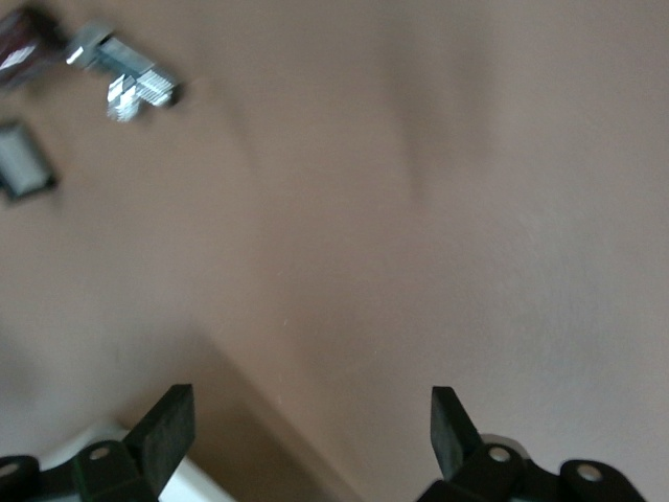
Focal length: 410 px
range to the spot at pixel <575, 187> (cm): 20.1
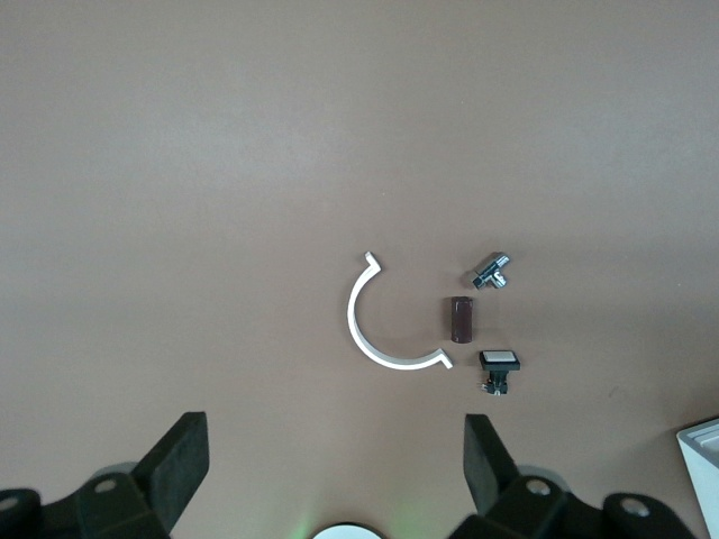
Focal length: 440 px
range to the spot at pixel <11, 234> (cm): 63.4
